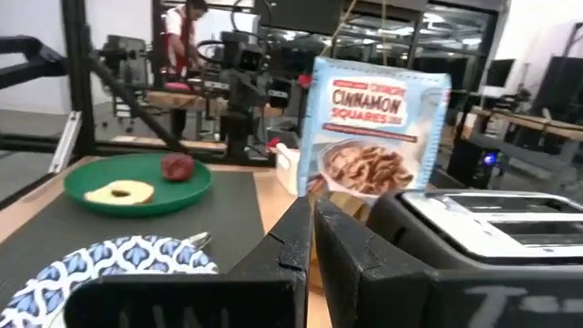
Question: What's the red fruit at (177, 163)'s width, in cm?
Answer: 6.5 centimetres

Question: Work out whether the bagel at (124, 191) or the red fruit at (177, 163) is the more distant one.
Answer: the red fruit

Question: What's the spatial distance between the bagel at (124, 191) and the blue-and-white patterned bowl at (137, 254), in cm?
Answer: 21.3 centimetres

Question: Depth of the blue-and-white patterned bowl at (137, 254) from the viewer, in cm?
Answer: 35.8 centimetres

